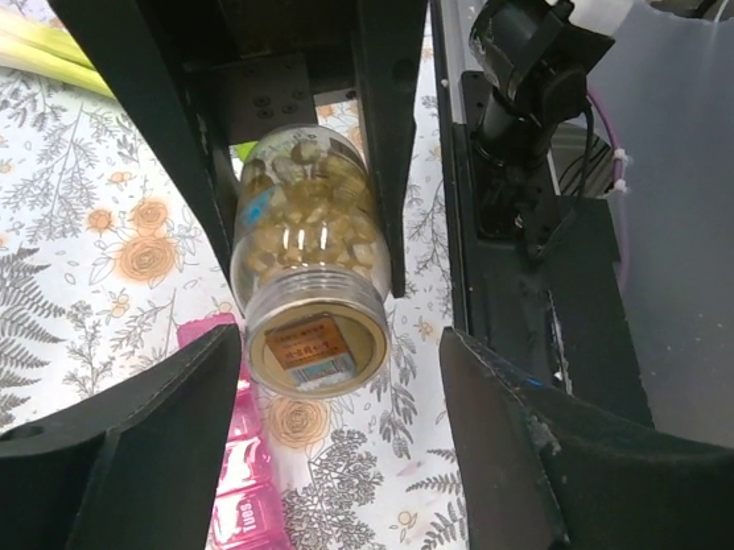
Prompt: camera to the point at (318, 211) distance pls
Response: approximately 15.2 centimetres

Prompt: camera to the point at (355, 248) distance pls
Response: approximately 14.9 centimetres

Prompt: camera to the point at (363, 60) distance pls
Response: approximately 15.1 centimetres

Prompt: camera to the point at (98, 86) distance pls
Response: approximately 45.2 centimetres

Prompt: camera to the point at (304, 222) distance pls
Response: approximately 14.9 centimetres

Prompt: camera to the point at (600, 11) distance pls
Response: approximately 32.9 centimetres

